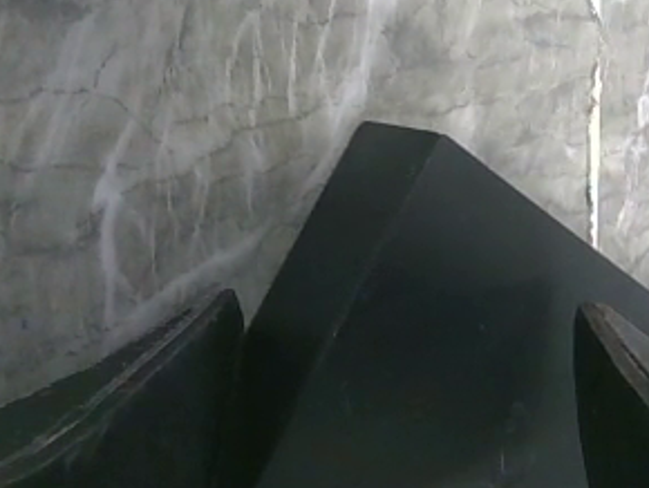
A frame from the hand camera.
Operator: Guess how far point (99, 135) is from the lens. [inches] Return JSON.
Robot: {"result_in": 5.6}
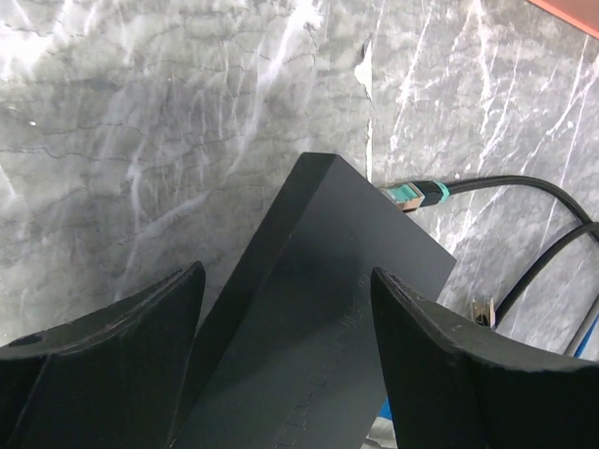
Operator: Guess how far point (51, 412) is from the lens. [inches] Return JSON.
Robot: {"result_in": 2.4}
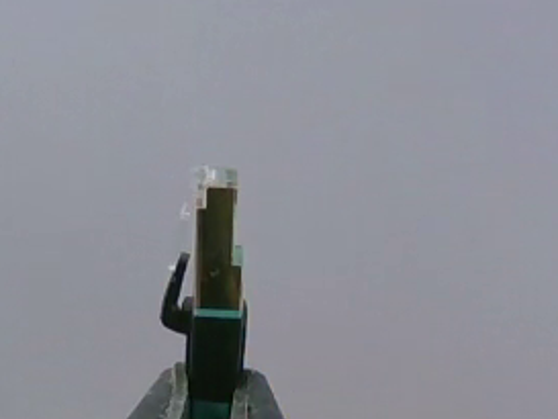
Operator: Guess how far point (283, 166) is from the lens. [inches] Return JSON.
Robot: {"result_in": 26.6}
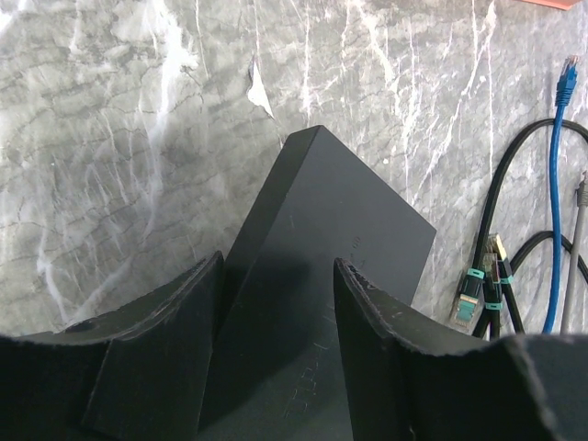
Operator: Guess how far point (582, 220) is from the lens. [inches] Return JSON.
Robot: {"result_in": 15.6}
